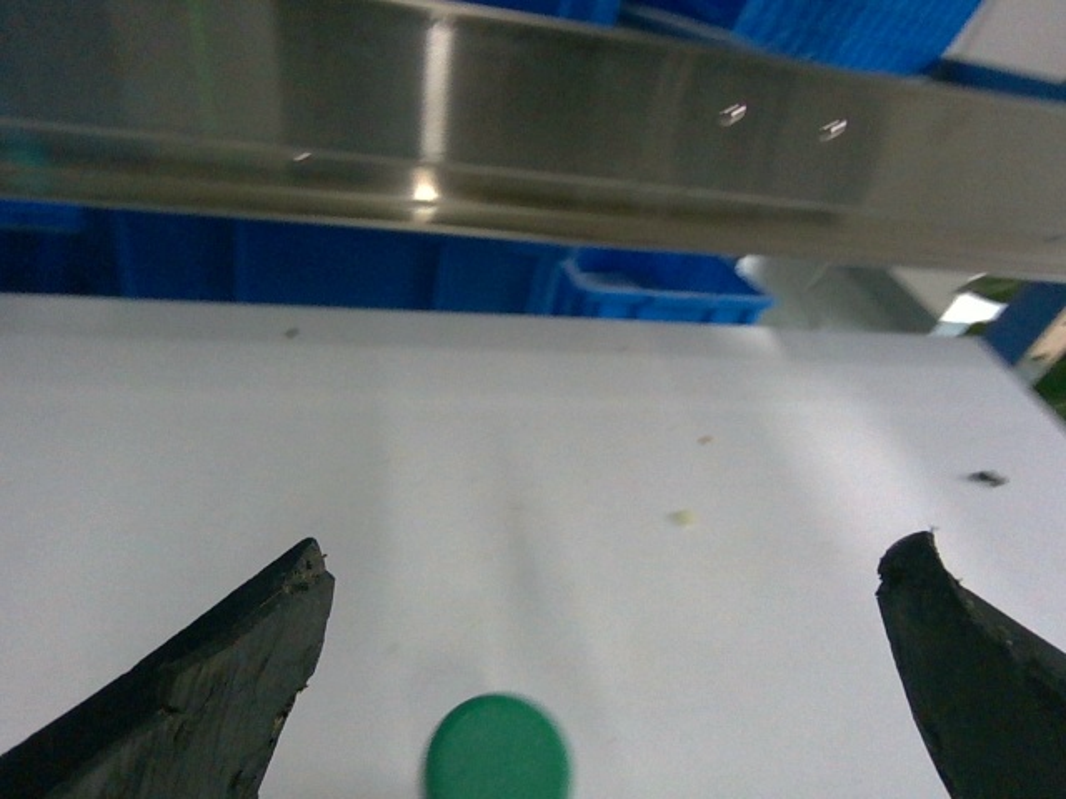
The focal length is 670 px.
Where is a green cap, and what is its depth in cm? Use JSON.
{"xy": [497, 754], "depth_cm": 16.2}
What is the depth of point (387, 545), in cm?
28.6
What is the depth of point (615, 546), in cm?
30.8
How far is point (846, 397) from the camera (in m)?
0.432
